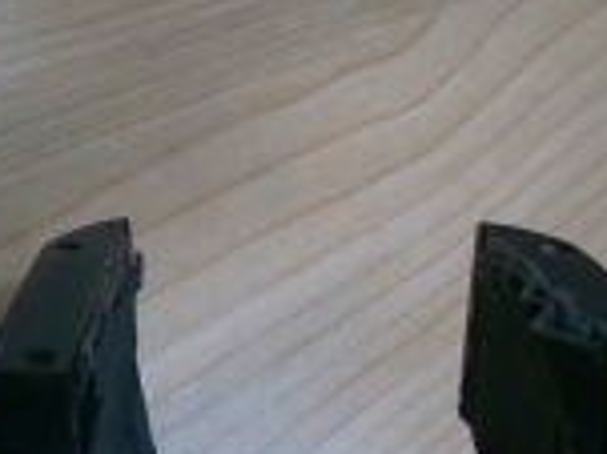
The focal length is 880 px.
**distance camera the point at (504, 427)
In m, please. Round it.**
Roughly 0.10m from the viewpoint.

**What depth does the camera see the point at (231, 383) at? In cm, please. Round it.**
Somewhere near 14cm.

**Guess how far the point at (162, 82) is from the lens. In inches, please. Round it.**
About 5in from the camera.

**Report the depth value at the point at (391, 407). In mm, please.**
I'd estimate 157mm.

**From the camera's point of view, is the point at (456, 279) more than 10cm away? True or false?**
true

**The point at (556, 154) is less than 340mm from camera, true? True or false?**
true

